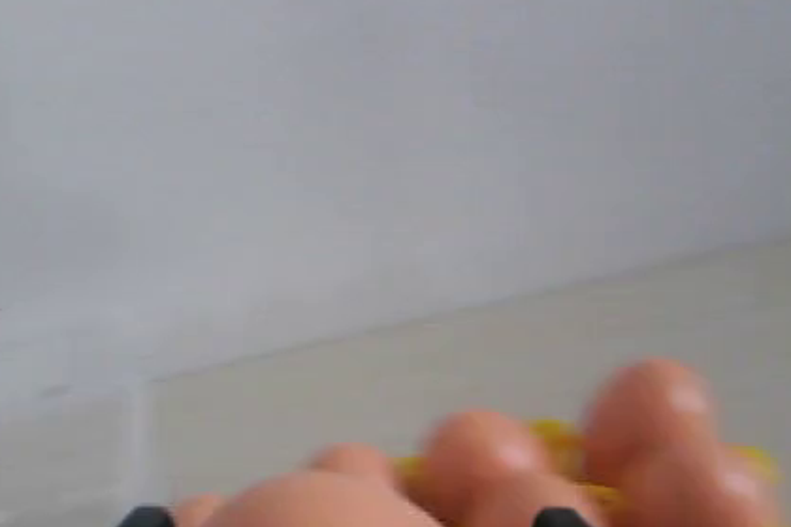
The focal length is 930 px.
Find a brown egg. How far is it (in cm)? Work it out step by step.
Position in the image: (654, 403)
Endpoints: (582, 446), (705, 383)
Apparent size = sqrt((705 - 582)^2 + (446 - 383)^2) = 138 px
Real size ≈ 4.5 cm
Distance from the camera = focal length * real size / apparent size = 930 * 4.5 / 138 = 30.3 cm
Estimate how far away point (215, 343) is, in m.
0.526
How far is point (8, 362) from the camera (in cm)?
52.2
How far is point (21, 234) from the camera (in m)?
0.487
